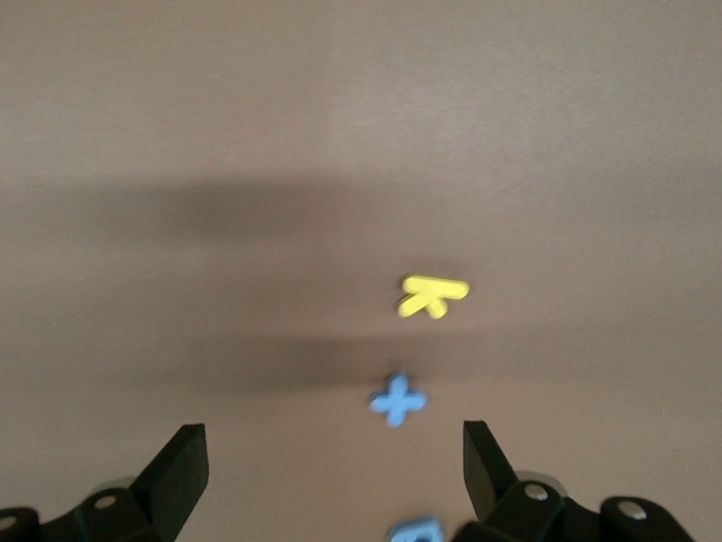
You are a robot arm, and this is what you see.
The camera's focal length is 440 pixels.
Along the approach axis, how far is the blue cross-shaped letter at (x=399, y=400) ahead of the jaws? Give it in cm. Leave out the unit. 8.2
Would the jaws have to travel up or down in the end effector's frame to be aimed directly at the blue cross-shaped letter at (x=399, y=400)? down
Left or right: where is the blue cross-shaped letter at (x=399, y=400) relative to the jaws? right
